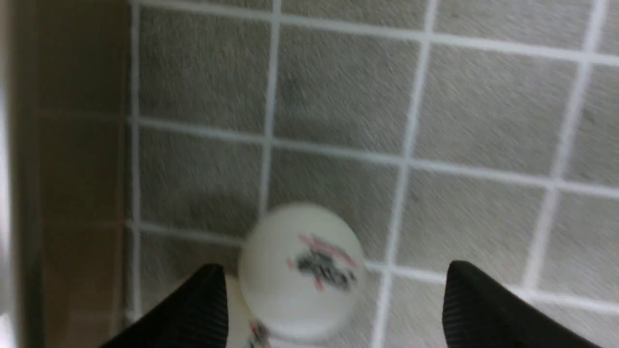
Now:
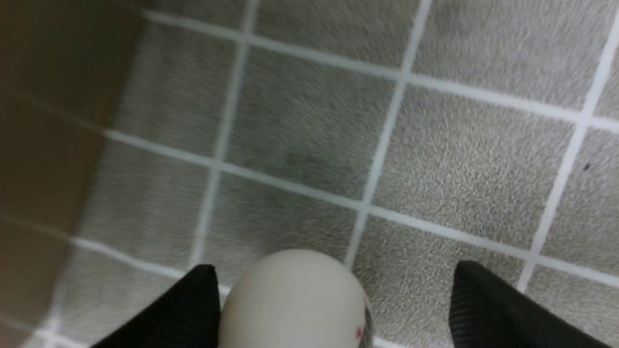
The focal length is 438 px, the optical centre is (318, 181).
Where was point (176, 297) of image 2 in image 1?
on the gripper
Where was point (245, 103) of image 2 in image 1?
[149, 184]
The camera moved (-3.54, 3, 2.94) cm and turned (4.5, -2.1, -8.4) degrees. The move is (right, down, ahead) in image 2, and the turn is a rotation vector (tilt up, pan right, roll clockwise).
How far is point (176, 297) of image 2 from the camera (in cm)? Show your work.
Same point in image 1: it moves with the camera, so can't triangulate
Depth by eye ~ 9.6 cm
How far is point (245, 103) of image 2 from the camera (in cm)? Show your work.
Same point in image 1: (149, 184)
Lens distortion: small
With the camera's turn undone = (149, 184) rotated by (-4.5, 2.1, 8.4) degrees = (166, 195)
Shift in y = 195 - 103 = 92 px
Pixels from centre = 195 - 181 = 14 px
Depth = (focal length * move down - pixels from centre * move ahead) / shift = (438 * 3 - 14 * 2.94) / 92 = (1314 - 41.16) / 92 = 1272.84 / 92 = 13.8 cm
